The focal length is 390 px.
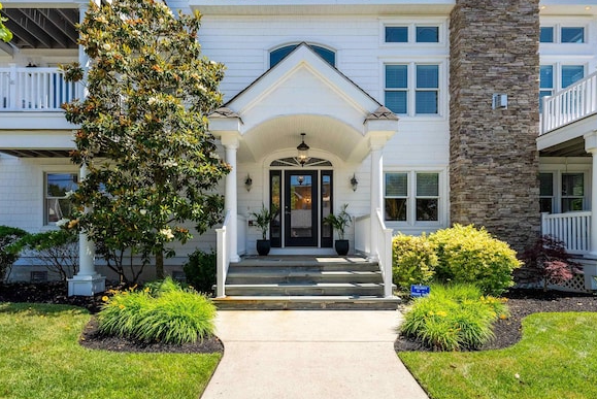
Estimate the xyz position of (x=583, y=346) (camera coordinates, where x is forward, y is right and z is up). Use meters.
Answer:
(5.43, 3.92, -2.03)

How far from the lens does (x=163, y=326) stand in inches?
218

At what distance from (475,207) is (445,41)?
472 cm

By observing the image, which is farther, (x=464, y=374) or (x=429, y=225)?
(x=429, y=225)

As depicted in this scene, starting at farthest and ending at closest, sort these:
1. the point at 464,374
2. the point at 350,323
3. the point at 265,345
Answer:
the point at 350,323
the point at 265,345
the point at 464,374

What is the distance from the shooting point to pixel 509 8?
1023 centimetres

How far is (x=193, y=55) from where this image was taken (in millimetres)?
8629

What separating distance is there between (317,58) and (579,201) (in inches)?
353

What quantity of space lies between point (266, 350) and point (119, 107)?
566 cm

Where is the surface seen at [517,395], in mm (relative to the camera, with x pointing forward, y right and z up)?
(4025, 2235, -2003)

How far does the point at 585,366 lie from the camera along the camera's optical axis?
15.5 ft

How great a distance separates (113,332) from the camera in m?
5.78

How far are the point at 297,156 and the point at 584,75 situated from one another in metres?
8.49

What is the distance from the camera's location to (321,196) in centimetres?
1117

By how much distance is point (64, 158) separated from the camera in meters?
10.7

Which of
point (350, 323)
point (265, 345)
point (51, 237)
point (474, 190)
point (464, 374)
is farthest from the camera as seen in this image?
point (474, 190)

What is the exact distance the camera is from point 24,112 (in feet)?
28.2

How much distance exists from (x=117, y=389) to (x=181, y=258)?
21.7ft

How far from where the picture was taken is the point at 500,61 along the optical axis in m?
10.2

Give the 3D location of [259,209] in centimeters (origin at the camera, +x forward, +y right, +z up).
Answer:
(1099, -110, -29)

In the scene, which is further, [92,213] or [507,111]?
[507,111]

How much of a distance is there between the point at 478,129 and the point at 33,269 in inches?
484

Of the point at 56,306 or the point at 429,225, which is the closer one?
the point at 56,306
